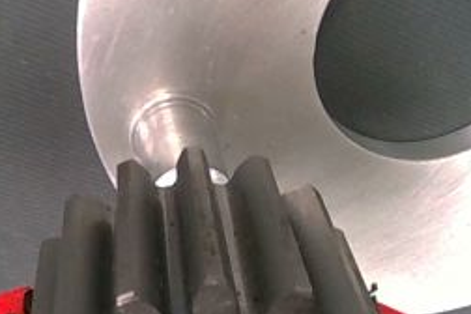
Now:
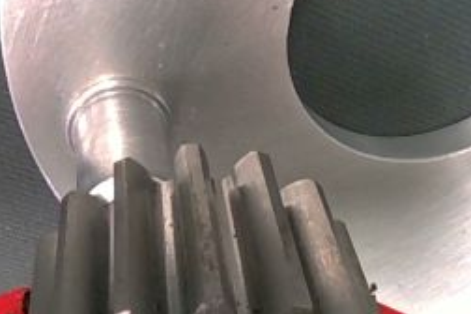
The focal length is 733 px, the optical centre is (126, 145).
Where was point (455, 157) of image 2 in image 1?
[458, 159]
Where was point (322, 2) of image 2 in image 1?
[342, 27]
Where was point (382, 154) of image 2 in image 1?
[394, 156]
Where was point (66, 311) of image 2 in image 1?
on the gripper
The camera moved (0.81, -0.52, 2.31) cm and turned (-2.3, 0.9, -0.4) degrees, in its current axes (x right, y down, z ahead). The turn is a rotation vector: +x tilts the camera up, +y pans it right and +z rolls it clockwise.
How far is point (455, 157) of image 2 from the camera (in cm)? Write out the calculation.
Match in image 1: (458, 159)
Lens distortion: small
Corrected for the turn = (458, 159) rotated by (2.3, -0.9, 0.4) degrees = (444, 132)
Parallax in y = 132 - 157 = -25 px
Pixels from centre = 132 - 145 = -13 px
Depth = (focal length * move down - pixels from centre * move ahead) / parallax = (733 * (-0.52) - (-13) * 2.31) / (-25) = (-381.16 - (-30.03)) / (-25) = -351.13 / (-25) = 14.0 cm
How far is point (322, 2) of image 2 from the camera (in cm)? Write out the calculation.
Match in image 1: (342, 27)
Lens distortion: small
Corrected for the turn = (342, 27) rotated by (2.3, -0.9, 0.4) degrees = (332, -1)
Parallax in x = 332 - 322 = 10 px
Pixels from centre = 332 - 126 = 206 px
Depth = (focal length * move right - pixels from centre * move ahead) / parallax = (733 * 0.81 - 206 * 2.31) / 10 = (593.73 - 475.86) / 10 = 117.87 / 10 = 11.8 cm
